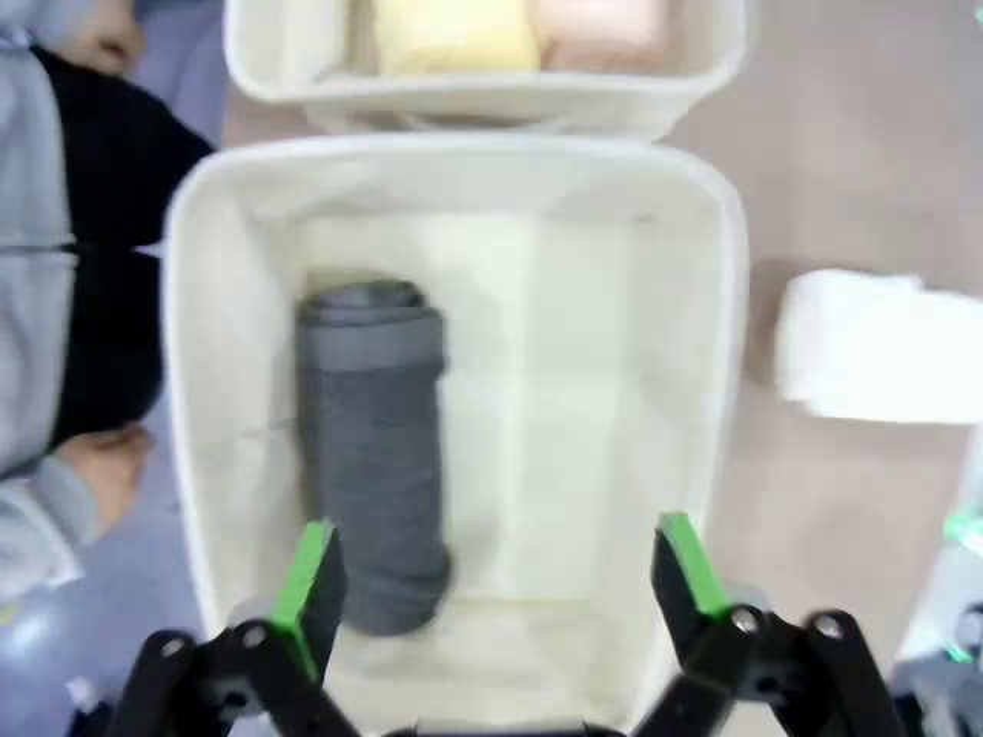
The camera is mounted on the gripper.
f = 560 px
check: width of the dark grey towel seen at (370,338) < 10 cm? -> Yes.
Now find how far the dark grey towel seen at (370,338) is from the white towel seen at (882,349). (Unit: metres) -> 0.277 m.
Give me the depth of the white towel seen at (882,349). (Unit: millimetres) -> 259 mm.
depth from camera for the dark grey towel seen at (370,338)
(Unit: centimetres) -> 26.4 cm.
